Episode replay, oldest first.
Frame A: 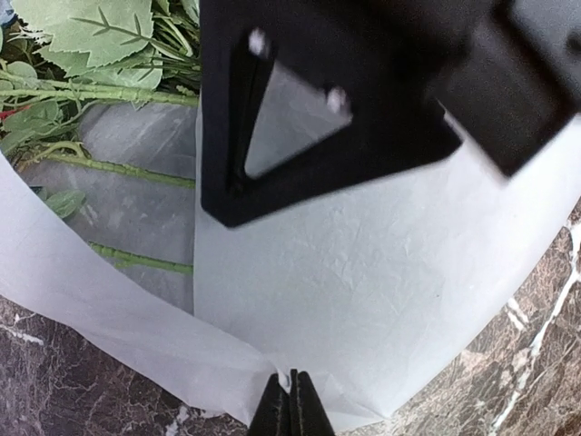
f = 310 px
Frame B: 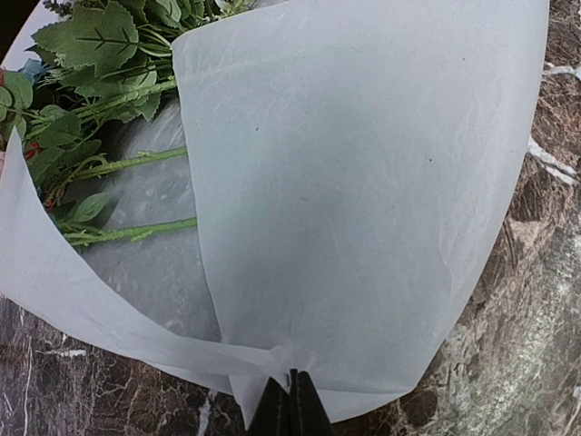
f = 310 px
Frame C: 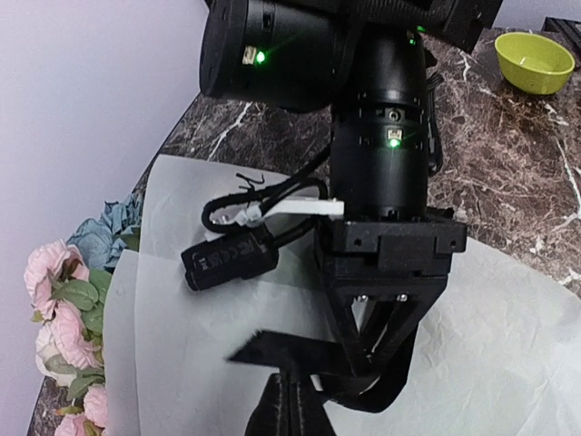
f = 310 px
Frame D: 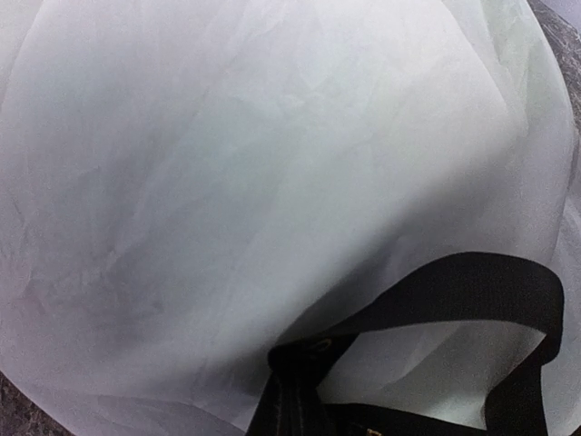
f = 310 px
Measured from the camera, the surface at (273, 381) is 8 centimeters away.
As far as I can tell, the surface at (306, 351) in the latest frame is 9 centimeters from the camera.
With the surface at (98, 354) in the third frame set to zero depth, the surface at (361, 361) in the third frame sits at -7 centimeters.
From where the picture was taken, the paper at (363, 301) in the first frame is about 14 centimeters away.
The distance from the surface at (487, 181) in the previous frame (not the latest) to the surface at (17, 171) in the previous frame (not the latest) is 56 centimeters.
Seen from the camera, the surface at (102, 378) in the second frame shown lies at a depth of 18 centimeters.
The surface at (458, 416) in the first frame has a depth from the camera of 13 centimeters.
